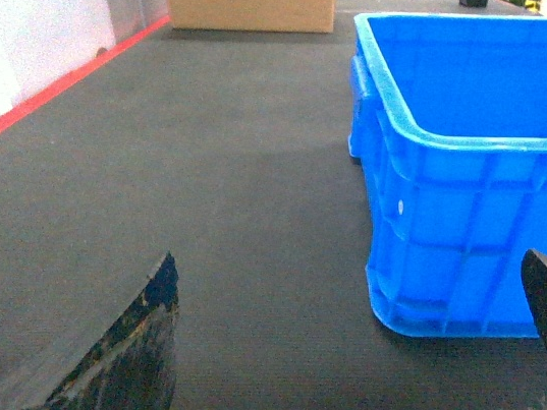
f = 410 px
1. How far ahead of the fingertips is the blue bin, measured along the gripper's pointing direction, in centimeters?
11.7 cm
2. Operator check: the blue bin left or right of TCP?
right
